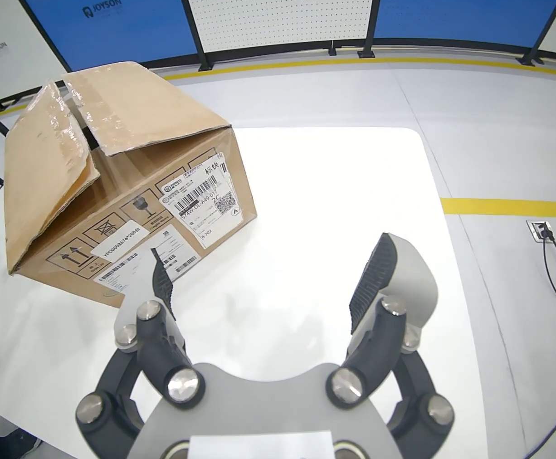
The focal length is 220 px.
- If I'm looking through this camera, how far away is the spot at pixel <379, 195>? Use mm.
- about 363 millimetres
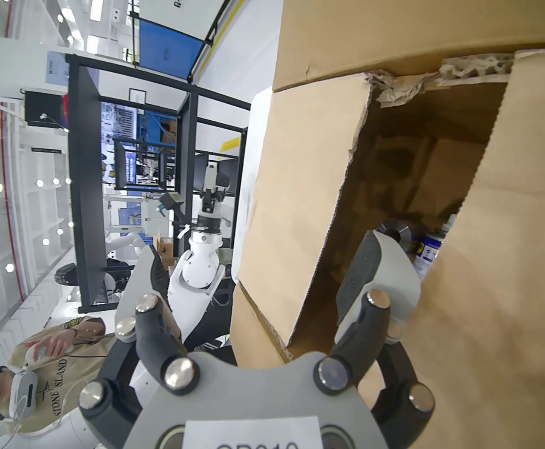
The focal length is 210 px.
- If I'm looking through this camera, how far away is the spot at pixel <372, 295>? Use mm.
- about 71 millimetres
